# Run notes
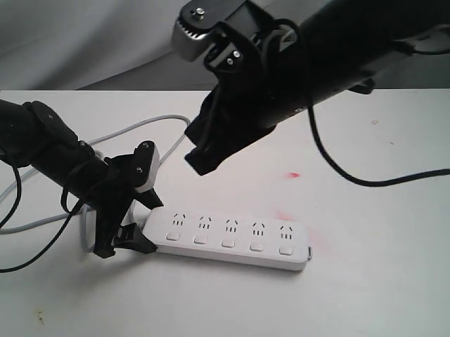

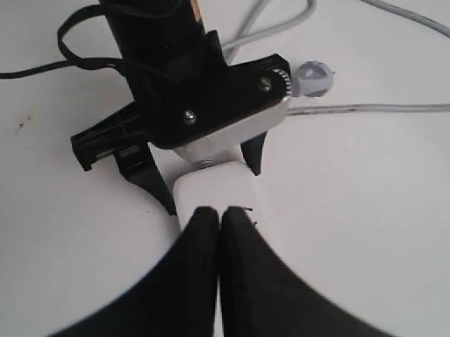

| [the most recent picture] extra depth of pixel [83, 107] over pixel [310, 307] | 33.2 cm. |
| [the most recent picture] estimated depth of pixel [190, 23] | 22.5 cm. |
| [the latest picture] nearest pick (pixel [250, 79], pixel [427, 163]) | Pixel [250, 79]. |
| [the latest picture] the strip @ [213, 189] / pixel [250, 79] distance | 14.1 cm. |
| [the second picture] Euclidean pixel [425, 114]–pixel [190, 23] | 28.4 cm. |
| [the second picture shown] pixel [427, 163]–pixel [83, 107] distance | 32.0 cm. |
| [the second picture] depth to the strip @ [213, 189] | 35.2 cm. |
